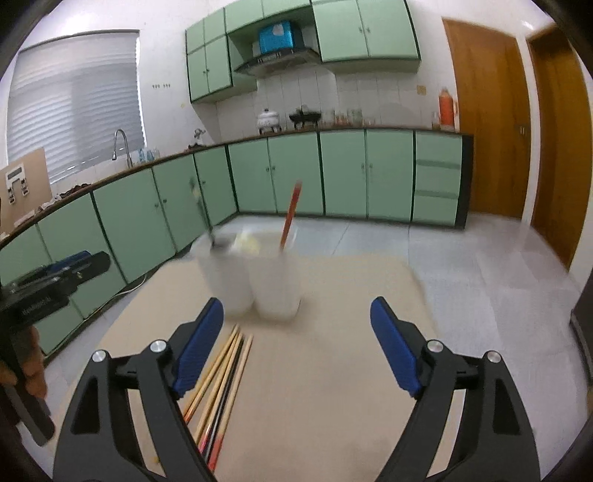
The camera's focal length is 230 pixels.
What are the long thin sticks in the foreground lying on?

The beige tabletop

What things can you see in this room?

I can see green cabinets, a beige table with thin sticks and white containers on it, a window with blinds, a faucet, wooden doors and black gripper jaws with blue pads.

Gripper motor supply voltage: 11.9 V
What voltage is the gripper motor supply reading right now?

The gripper motor supply is reading 11.9 V.

Range to the surface at (327, 187)? Roughly is fine.

about 1.8 meters

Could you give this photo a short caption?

A robot gripper reaches over a beige table in a kitchen with green cabinets.

